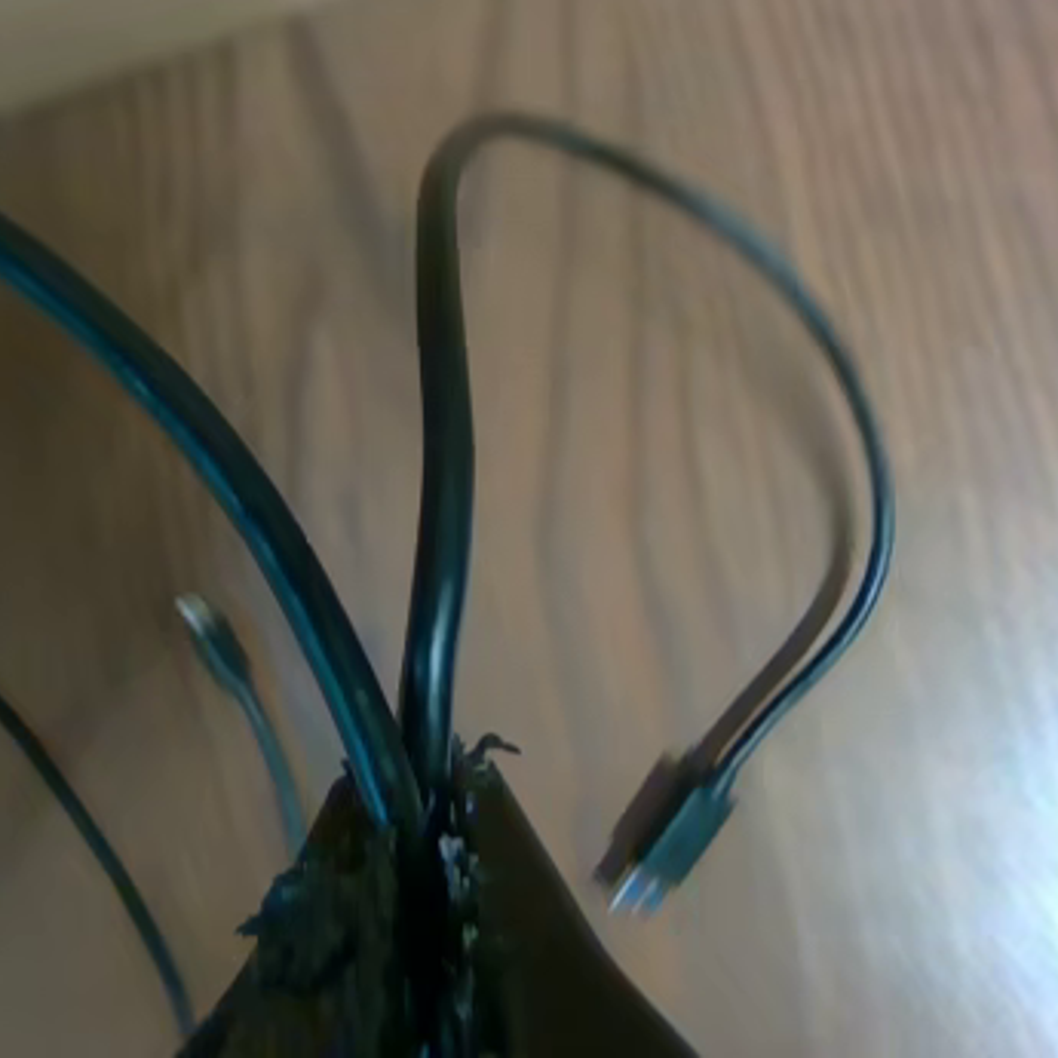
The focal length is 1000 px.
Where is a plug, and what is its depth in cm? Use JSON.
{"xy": [682, 811], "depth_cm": 25.7}
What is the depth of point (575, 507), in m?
0.271
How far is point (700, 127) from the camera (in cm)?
26.3
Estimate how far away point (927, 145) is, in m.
0.246
